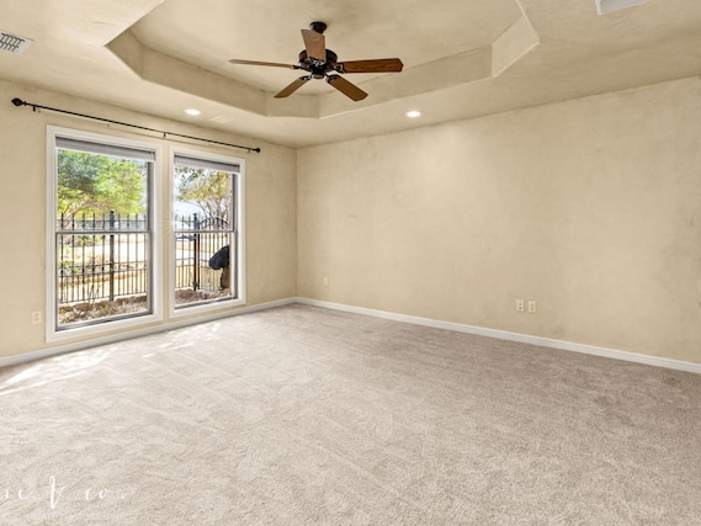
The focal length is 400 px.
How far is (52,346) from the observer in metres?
3.67

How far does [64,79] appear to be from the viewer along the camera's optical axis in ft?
10.8

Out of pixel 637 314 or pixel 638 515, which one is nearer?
pixel 638 515

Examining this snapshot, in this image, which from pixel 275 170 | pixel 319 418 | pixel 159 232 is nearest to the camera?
pixel 319 418

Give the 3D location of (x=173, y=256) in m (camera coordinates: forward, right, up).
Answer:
(4.59, -2.07, 0.07)

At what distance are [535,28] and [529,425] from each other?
8.05ft

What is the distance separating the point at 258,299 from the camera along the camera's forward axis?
571cm

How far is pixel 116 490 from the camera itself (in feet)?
5.73

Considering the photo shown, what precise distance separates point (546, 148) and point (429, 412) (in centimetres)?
294

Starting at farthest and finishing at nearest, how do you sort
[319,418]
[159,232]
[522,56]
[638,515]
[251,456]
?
[159,232] → [522,56] → [319,418] → [251,456] → [638,515]

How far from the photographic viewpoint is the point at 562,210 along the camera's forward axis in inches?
156

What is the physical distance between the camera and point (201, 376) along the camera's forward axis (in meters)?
3.13

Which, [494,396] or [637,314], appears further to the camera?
[637,314]

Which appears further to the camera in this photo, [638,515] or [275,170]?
[275,170]

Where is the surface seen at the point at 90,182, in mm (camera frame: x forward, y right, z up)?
(4153, -2759, 849)

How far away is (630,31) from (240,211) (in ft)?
14.4

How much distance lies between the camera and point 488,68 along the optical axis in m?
3.35

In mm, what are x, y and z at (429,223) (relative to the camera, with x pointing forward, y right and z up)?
(4903, 960, 482)

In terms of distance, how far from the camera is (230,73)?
3.86 metres

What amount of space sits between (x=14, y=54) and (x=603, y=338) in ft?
17.6

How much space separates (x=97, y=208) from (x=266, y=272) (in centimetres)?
233

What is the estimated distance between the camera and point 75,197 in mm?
4023

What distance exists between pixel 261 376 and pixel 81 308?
286 cm
